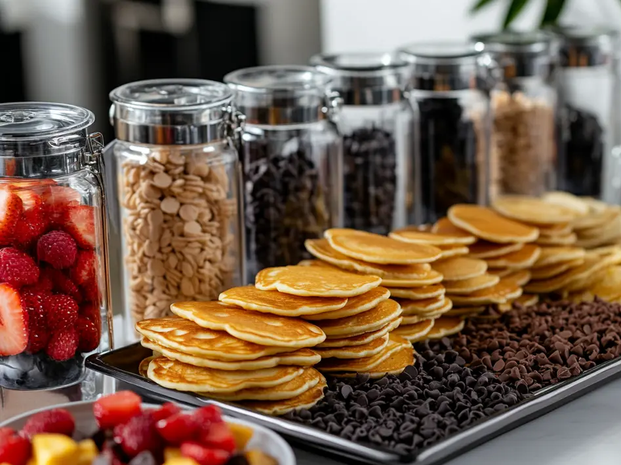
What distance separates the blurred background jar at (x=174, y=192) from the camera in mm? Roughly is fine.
roughly 932 mm
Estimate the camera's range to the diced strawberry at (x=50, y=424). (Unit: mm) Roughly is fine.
roughly 704 mm
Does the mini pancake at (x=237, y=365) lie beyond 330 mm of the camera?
yep
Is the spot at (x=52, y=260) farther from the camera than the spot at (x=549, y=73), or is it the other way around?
the spot at (x=549, y=73)
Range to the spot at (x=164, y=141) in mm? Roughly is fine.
roughly 924 mm
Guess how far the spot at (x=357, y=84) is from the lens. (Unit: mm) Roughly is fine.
roughly 1078 mm
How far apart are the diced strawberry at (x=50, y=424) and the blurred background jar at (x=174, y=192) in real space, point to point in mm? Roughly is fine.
roughly 258 mm
